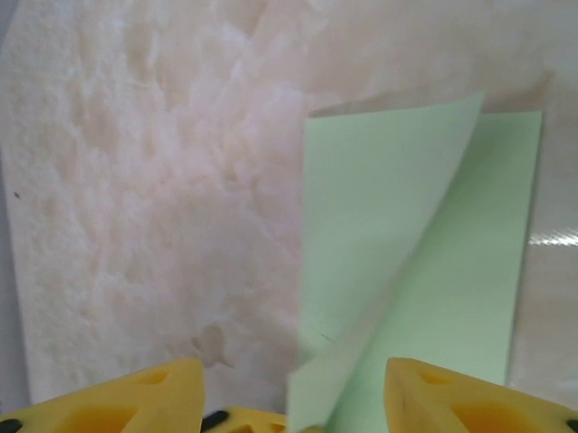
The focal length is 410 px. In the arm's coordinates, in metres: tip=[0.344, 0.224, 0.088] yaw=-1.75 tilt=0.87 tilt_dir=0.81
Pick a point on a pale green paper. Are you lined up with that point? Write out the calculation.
Pale green paper: pixel (449, 319)
Spot straight below the gripper: (442, 316)
Error right in the picture ≈ 0.002 m
Error up in the picture ≈ -0.001 m
Picture right, in the arm's axes = (cos(yaw), sin(yaw)) = (cos(-1.75), sin(-1.75)) = (-0.178, -0.984)
Picture up, in the arm's axes = (-sin(yaw), cos(yaw)) = (0.984, -0.178)
Move = error right * picture right + error up * picture up = 0.002 * (-0.178, -0.984) + (-0.001) * (0.984, -0.178) = (-0.001, -0.002) m
Goal = tip + move = (0.344, 0.224) + (-0.001, -0.002) = (0.343, 0.222) m
Distance to move = sqrt((-0.001)^2 + (-0.002)^2) = 0.002 m
Lined up (within 0.02 m)? 0.002 < 0.02, so yes
